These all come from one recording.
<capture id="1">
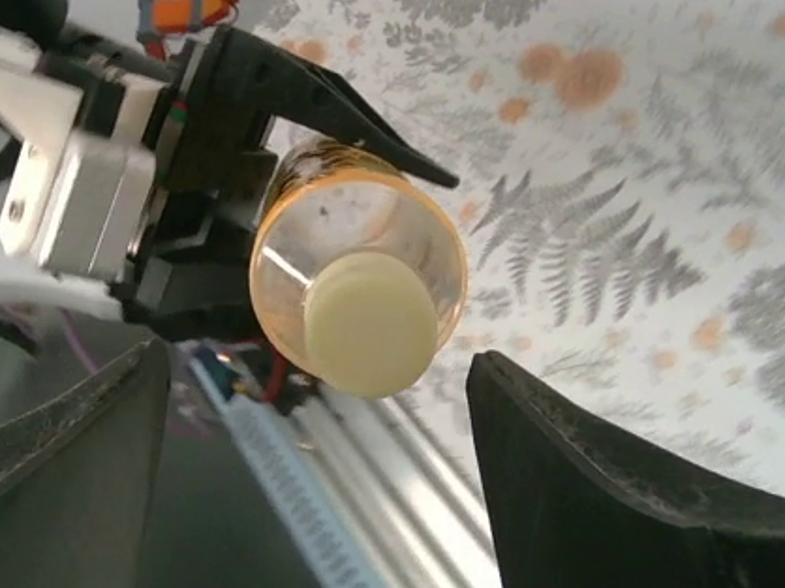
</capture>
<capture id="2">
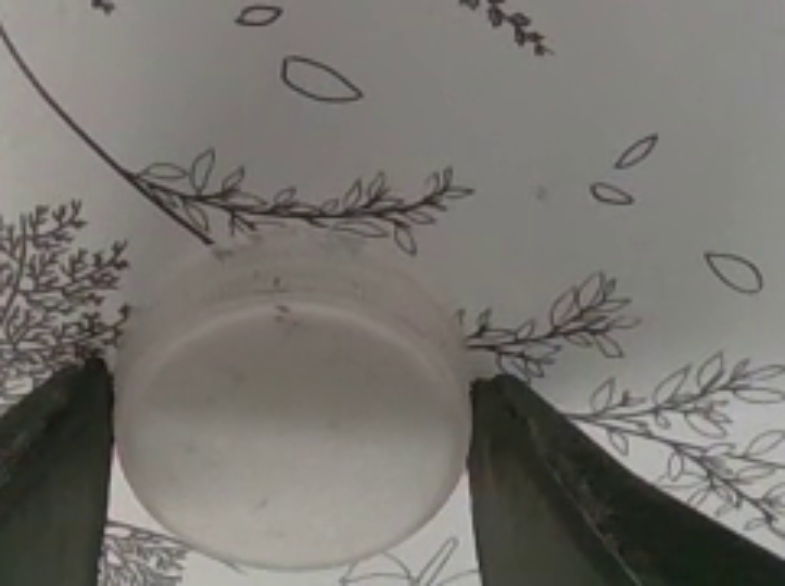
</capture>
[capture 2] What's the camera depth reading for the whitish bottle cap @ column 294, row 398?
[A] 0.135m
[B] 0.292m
A
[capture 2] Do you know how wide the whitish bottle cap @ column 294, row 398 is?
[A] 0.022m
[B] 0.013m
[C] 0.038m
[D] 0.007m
C
